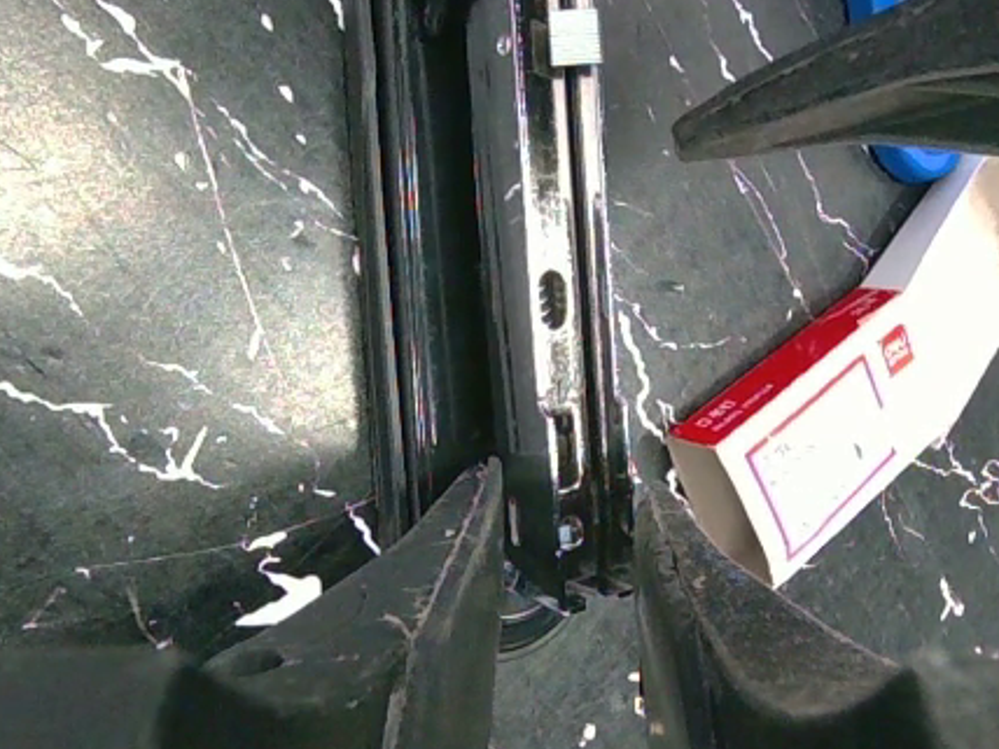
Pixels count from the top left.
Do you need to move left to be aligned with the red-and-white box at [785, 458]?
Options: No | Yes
No

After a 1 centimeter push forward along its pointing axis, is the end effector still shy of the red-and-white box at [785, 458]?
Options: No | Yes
Yes

